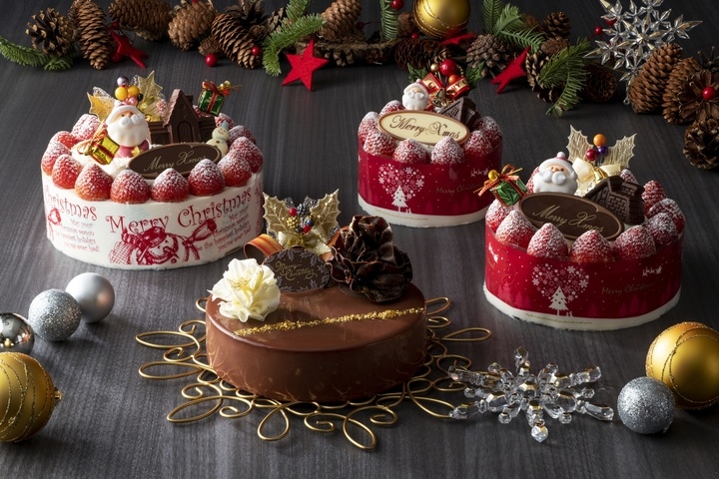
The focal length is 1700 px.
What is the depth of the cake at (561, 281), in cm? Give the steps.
Endpoints: (484, 242), (682, 242)
True span ≈ 15.4 cm
Apparent span = 682 − 484 = 198 px
Distance from the camera = focal length × true span / apparent span = 1700 × 15.4 / 198 = 132.2 cm
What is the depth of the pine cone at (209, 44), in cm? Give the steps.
Endpoints: (197, 49), (221, 49)
True span ≈ 2.4 cm
Apparent span = 221 − 197 = 24 px
Distance from the camera = focal length × true span / apparent span = 1700 × 2.4 / 24 = 170.0 cm
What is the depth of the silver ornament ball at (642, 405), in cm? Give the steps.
Endpoints: (616, 405), (675, 405)
True span ≈ 3.9 cm
Apparent span = 675 − 616 = 59 px
Distance from the camera = focal length × true span / apparent span = 1700 × 3.9 / 59 = 112.4 cm
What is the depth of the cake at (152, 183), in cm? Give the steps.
Endpoints: (40, 171), (262, 171)
True span ≈ 18.2 cm
Apparent span = 262 − 40 = 222 px
Distance from the camera = focal length × true span / apparent span = 1700 × 18.2 / 222 = 139.4 cm
